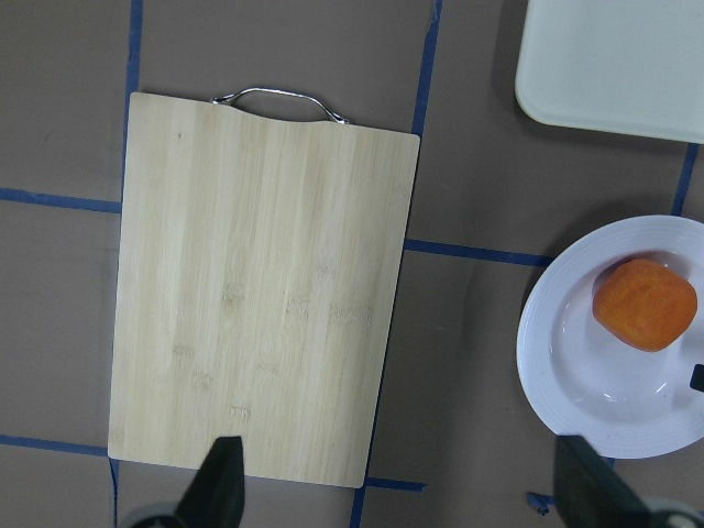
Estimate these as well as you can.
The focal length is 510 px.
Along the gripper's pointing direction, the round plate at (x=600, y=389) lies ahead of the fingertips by 30.5 cm.
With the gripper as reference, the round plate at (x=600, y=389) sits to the right.
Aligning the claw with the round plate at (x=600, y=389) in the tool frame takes 21.2 cm to the right and 9.2 cm down.
